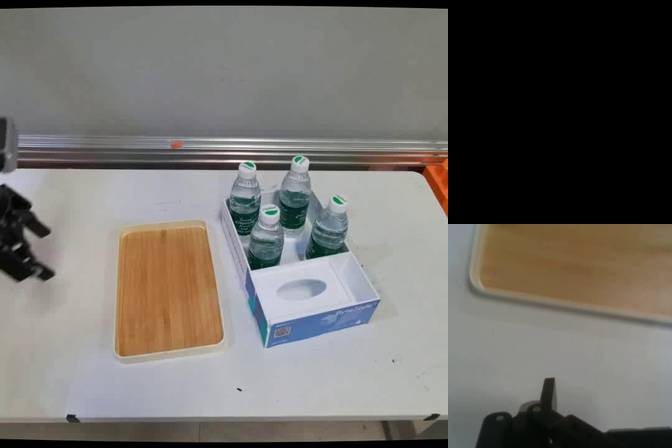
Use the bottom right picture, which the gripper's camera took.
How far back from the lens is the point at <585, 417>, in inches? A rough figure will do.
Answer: About 13 inches.
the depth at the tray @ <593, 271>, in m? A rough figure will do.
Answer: About 0.33 metres.
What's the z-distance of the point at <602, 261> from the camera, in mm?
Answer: About 330 millimetres.
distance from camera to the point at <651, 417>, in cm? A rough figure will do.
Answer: About 32 centimetres.
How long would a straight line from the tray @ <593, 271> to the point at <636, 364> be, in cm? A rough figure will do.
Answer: About 12 centimetres.
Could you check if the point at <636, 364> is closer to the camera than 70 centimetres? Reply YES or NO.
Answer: YES.
